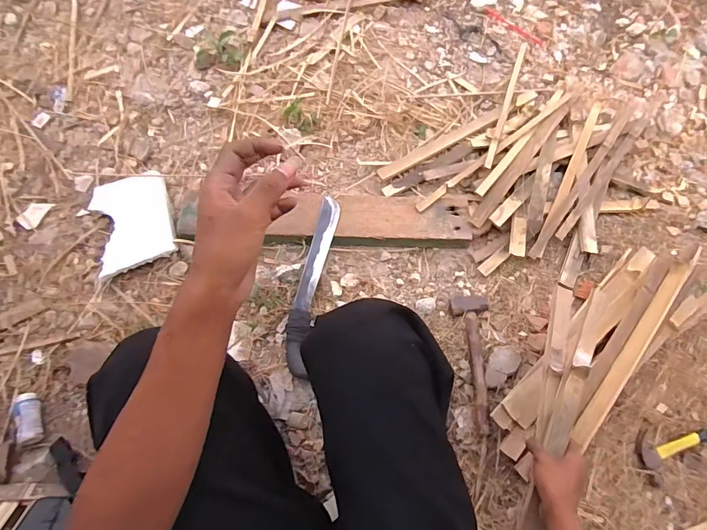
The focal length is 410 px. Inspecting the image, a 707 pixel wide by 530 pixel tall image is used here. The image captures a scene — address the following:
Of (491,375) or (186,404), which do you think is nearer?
(186,404)

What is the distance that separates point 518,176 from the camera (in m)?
0.963

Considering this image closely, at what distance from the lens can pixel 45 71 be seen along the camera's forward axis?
4.072 feet

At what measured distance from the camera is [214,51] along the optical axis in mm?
1228

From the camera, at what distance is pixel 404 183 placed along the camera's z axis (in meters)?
1.022

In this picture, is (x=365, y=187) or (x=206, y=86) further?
(x=206, y=86)

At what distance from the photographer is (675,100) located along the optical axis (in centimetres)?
110.9

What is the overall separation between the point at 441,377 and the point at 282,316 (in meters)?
0.513

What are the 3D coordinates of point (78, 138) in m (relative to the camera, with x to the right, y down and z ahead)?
(-0.724, -0.336, 1.153)

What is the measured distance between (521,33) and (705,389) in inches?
42.68

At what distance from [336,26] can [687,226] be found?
111.4 centimetres

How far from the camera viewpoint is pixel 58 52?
50.65 inches

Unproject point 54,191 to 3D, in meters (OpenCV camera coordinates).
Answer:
(-0.742, -0.184, 1.096)

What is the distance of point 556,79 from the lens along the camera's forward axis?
114.1 centimetres

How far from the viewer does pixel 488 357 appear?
2.723ft

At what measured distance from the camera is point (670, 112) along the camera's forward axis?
109.3cm

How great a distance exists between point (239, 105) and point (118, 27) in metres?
0.525

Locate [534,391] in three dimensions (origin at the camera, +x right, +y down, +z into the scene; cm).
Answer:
(34.4, 23.8, 73.6)

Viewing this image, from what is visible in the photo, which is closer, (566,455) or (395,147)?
(566,455)

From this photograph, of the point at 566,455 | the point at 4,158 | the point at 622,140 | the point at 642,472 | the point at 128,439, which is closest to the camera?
the point at 128,439

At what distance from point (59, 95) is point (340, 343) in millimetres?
1225

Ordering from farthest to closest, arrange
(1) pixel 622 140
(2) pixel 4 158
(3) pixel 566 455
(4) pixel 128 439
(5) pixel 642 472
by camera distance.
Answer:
(2) pixel 4 158, (1) pixel 622 140, (5) pixel 642 472, (3) pixel 566 455, (4) pixel 128 439

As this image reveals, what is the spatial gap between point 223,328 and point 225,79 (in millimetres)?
1056
